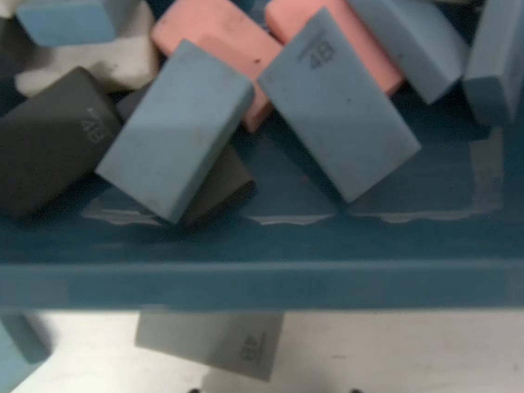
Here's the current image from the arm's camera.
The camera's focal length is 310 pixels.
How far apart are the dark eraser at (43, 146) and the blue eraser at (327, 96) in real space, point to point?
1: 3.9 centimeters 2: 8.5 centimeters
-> 2
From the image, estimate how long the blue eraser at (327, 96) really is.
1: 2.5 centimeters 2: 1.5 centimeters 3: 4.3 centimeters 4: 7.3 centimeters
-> 3
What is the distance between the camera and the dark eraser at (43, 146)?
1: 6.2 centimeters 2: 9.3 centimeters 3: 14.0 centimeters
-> 2
